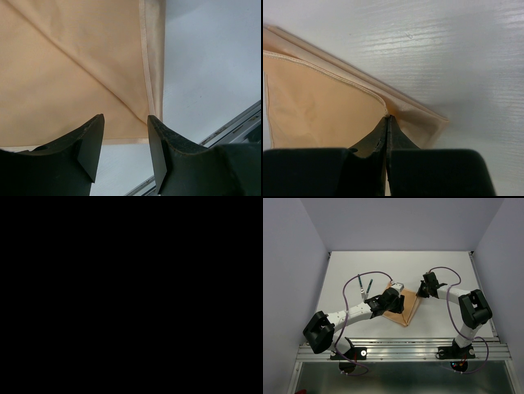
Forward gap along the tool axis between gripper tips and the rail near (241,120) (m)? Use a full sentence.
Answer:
For the fingertips to be even with the rail near (241,120), the arm must advance 0.087 meters.
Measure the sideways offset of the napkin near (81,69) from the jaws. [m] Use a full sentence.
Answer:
Measured sideways from the fingers, the position of the napkin near (81,69) is 0.064 meters to the left.
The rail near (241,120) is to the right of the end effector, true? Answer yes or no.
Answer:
yes
